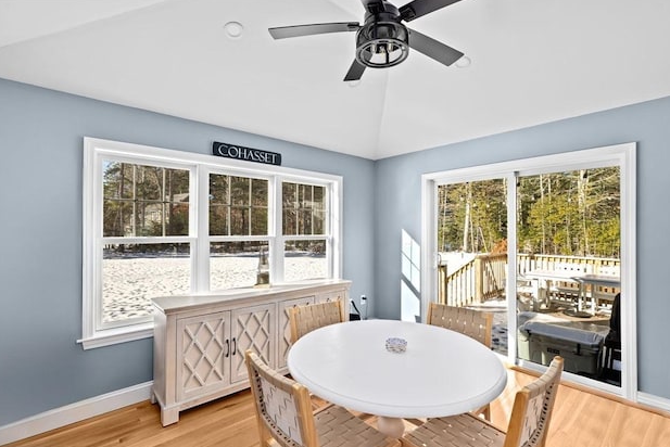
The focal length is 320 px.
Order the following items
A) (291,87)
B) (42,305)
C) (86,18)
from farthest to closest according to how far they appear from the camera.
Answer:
(291,87)
(42,305)
(86,18)

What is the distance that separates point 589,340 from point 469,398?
2.53 m

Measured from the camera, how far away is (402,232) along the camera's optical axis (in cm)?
436

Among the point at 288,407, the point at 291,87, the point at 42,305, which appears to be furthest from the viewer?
the point at 291,87

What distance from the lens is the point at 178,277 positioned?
118 inches

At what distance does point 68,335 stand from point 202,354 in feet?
3.15

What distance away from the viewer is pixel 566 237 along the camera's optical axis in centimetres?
313

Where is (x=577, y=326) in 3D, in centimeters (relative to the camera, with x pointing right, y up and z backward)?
(234, -99, -309)

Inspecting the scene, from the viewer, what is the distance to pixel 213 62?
8.42 ft

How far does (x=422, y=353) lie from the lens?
1.76m

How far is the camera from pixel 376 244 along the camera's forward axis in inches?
184

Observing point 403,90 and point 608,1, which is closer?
point 608,1

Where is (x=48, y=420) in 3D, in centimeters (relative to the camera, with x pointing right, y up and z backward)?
(-204, -140, -230)

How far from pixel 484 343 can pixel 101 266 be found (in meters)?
2.94

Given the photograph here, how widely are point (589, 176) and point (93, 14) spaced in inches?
156

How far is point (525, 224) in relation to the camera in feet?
11.1

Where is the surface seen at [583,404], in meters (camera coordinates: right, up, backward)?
(2.07, -1.50, -2.65)

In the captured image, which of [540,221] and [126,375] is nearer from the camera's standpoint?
[126,375]

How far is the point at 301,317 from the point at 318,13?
2.24 m

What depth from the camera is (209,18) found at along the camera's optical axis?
2274 mm

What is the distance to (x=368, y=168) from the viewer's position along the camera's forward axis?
464 cm

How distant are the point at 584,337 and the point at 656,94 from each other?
2.17 metres

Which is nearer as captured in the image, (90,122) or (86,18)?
(86,18)
